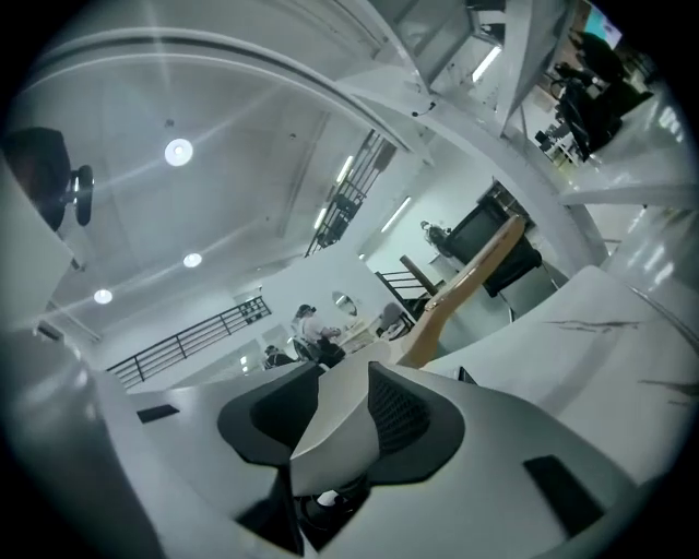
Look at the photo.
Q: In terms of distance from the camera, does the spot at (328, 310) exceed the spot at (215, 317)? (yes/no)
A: No
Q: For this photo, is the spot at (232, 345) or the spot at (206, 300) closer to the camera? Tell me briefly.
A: Closer: the spot at (232, 345)
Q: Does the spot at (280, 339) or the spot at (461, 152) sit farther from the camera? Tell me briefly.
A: Probably the spot at (280, 339).
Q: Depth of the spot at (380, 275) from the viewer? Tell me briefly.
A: Its depth is about 252 cm.
